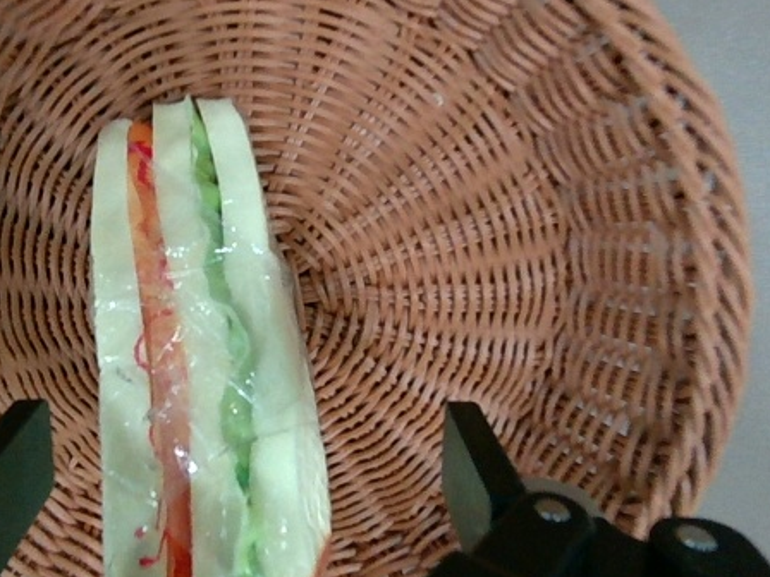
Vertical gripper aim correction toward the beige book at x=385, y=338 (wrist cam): no beige book visible
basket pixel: x=521, y=153
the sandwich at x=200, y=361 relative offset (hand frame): left: 0.5 inches, up: 0.4 inches, forward: 0.2 inches
